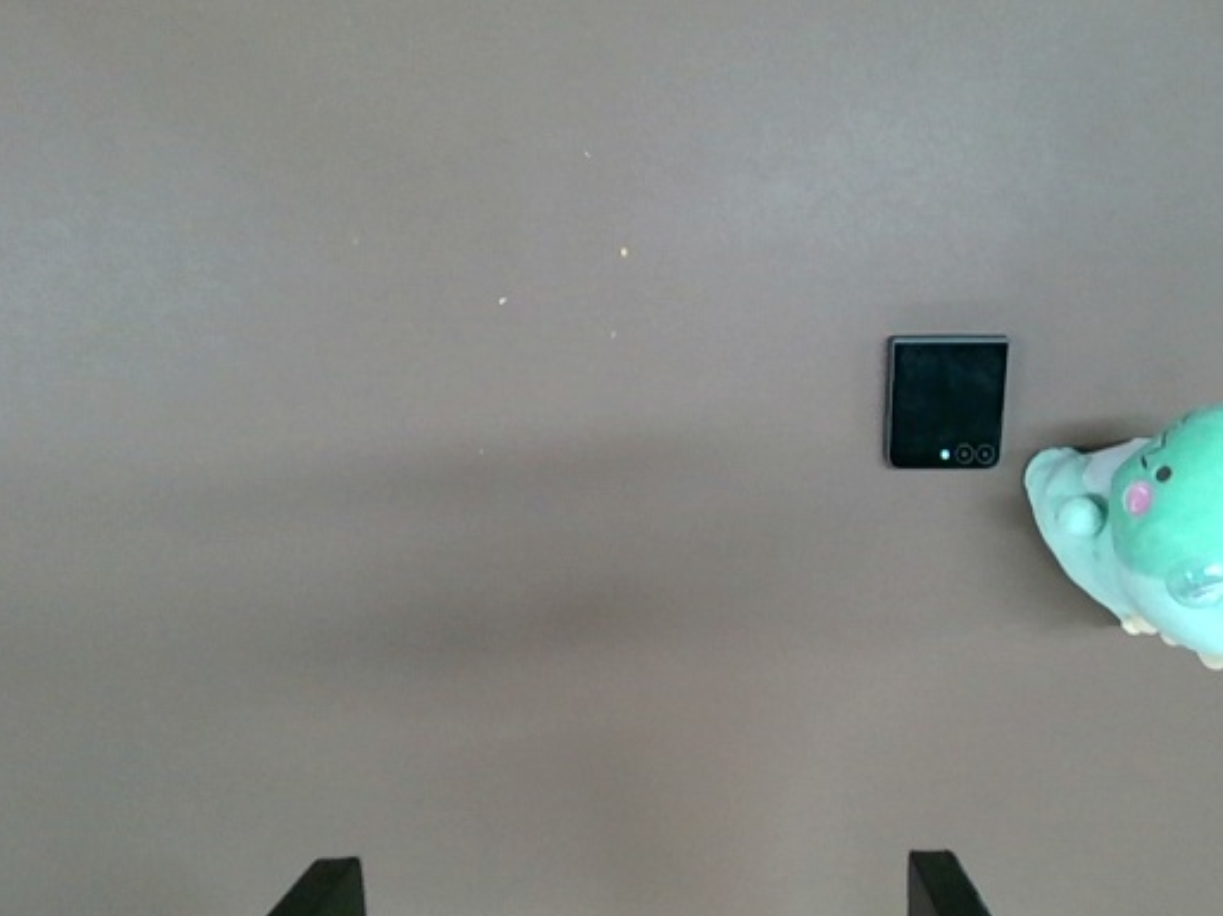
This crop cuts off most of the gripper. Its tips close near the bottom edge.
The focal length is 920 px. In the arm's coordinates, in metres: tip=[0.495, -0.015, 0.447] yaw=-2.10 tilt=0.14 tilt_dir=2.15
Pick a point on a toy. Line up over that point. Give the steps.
Toy: pixel (1202, 531)
Going straight down, the gripper lands at: (717, 462)
Gap right in the image ≈ 0.233 m
Gap up in the image ≈ -0.006 m
Image right, in the arm's axes = (cos(yaw), sin(yaw)) = (cos(-2.10), sin(-2.10)) = (-0.505, -0.863)
Image up, in the arm's axes = (-sin(yaw), cos(yaw)) = (0.863, -0.505)
Move = gap right × image right + gap up × image up = 0.233 × (-0.505, -0.863) + (-0.006) × (0.863, -0.505) = (-0.123, -0.198) m
Goal = tip + move = (0.495, -0.015) + (-0.123, -0.198) = (0.372, -0.213) m
Length of the move = √((-0.123)² + (-0.198)²) = 0.233 m
Lined up before the move (within 0.02 m)? 0.233 ≥ 0.02, so no
